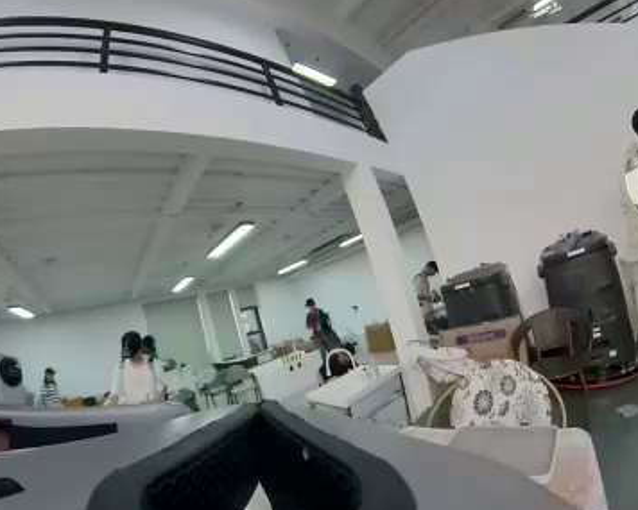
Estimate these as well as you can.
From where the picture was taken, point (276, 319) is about eighteen feet away.
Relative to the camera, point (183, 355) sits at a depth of sixteen feet.
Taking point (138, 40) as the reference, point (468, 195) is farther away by four feet.
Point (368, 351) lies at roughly nineteen feet from the camera.
